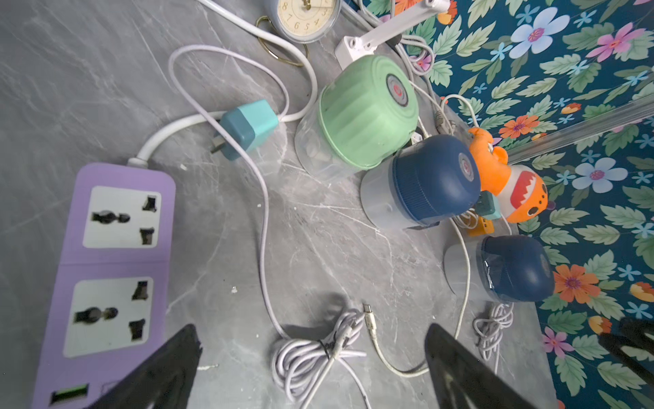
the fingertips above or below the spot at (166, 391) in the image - Above.
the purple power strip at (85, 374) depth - 11.0 centimeters.
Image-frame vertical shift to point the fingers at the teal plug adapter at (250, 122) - Up.
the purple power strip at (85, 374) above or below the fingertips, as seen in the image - Below.
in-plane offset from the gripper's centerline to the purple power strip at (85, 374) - Left 11.2 centimeters, down 3.0 centimeters.
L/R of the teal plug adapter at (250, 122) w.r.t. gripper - Left.
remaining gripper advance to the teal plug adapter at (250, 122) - 13.4 centimeters.
